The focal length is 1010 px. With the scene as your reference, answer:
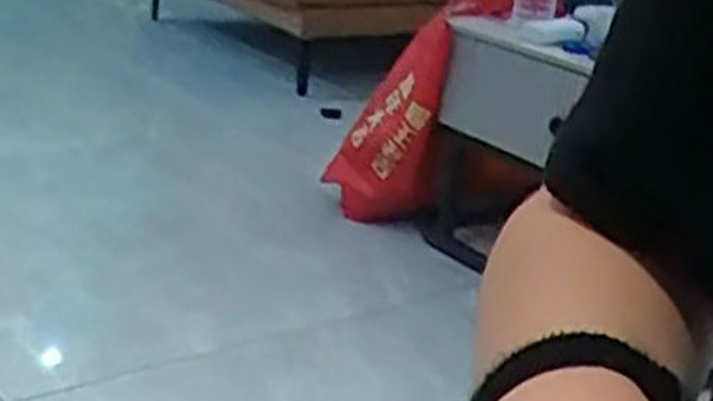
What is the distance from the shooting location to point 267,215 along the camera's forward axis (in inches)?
66.14

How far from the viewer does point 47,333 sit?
4.087 feet

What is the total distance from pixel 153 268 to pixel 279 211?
11.54 inches

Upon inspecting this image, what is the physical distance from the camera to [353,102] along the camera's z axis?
2207 millimetres

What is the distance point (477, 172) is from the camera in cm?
164.7

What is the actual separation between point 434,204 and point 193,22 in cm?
137.1

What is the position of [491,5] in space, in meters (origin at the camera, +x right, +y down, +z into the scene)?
(0.205, -0.296, 1.536)

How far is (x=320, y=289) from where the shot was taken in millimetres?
1485

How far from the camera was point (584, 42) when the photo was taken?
4.630 feet

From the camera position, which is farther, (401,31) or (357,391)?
(401,31)

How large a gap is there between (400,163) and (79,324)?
0.54 meters

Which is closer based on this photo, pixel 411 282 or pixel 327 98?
pixel 411 282

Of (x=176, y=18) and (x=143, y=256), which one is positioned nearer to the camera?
(x=143, y=256)

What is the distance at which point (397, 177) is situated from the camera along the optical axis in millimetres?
1563

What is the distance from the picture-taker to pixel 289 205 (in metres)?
1.72

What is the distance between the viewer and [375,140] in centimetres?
157.4

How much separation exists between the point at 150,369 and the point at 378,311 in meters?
0.36

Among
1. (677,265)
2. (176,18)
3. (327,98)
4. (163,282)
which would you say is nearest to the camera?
(677,265)

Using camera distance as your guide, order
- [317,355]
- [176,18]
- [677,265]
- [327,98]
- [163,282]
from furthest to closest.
[176,18]
[327,98]
[163,282]
[317,355]
[677,265]

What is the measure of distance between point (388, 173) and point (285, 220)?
0.21 meters

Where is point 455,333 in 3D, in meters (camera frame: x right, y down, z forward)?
(0.131, 0.176, 1.335)

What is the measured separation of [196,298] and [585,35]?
0.66 meters

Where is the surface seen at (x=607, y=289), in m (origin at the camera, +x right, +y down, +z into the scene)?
(0.088, 0.031, 0.352)
